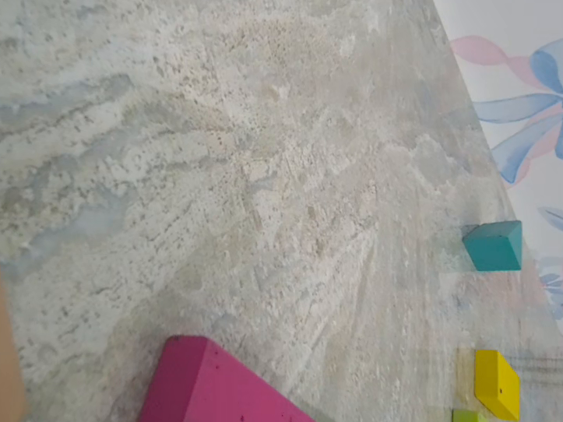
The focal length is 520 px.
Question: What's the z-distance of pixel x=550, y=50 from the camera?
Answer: 0.444 m from the camera.

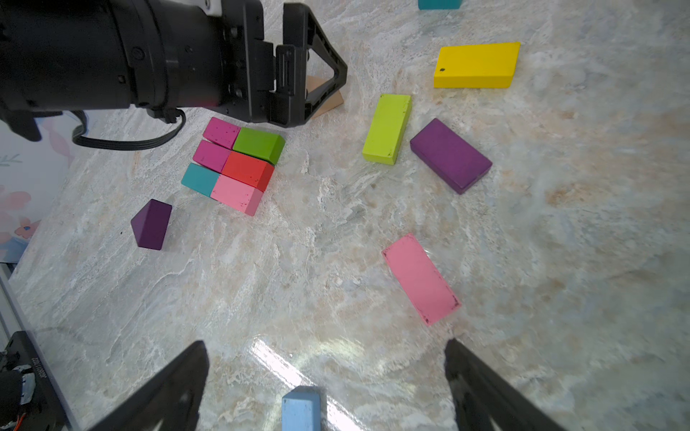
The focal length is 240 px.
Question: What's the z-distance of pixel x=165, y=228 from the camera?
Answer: 0.321 m from the camera.

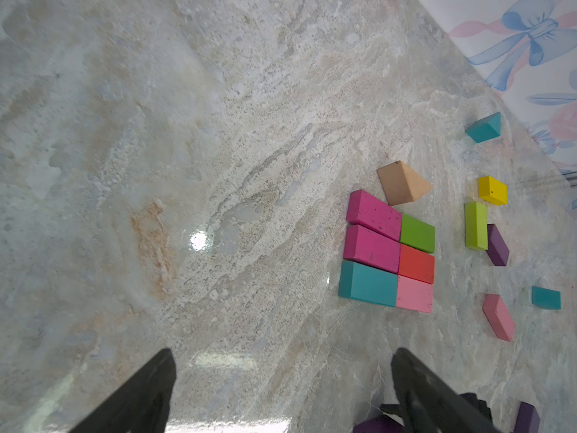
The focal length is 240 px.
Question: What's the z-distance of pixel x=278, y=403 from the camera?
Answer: 0.176 m from the camera.

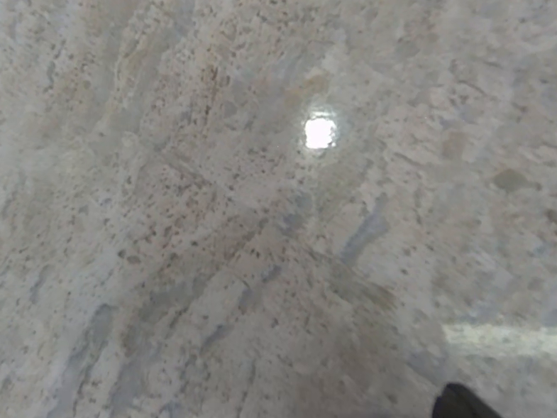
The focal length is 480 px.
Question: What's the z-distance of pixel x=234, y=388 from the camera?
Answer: 0.119 m from the camera.

